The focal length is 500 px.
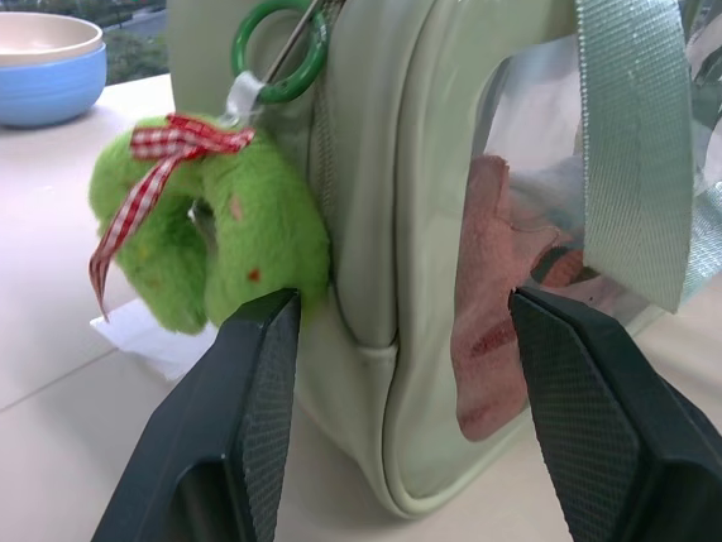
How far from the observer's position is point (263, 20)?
10.5cm

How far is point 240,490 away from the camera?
0.061m

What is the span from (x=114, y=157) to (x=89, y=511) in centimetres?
10.6

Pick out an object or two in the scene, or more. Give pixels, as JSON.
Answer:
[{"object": "green ring", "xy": [280, 51]}, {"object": "green plush keychain", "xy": [206, 248]}]

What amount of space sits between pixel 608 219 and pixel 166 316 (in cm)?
11.4

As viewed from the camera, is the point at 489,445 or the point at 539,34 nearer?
the point at 539,34

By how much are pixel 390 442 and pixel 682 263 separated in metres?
0.083

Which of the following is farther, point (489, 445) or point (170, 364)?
point (170, 364)

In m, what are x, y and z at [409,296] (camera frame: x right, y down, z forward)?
(0.009, 0.005, 0.096)

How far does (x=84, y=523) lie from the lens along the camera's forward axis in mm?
143

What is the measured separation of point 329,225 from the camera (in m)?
0.102

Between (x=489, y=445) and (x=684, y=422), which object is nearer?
(x=684, y=422)

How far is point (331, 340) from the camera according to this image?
0.114 metres

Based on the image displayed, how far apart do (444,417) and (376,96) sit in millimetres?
88

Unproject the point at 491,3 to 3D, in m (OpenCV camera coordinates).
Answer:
(0.022, -0.045, 0.083)

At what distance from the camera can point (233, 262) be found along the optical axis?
0.101 metres

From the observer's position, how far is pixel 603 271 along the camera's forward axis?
122 millimetres

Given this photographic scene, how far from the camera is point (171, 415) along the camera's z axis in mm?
65
